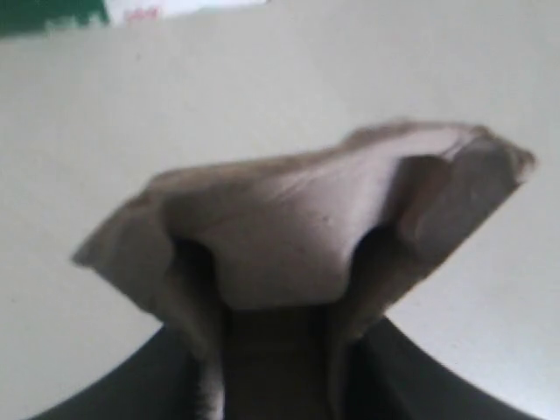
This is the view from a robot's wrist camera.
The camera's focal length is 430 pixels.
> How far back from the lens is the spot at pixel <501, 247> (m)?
0.249 meters.
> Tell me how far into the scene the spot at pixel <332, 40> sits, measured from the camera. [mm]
192 millimeters.
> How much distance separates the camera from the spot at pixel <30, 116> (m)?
0.170 meters.
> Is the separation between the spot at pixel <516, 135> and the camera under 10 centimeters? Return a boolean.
False
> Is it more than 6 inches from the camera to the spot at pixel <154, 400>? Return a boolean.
False
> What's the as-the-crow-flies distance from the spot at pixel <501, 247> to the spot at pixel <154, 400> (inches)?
9.4 inches.
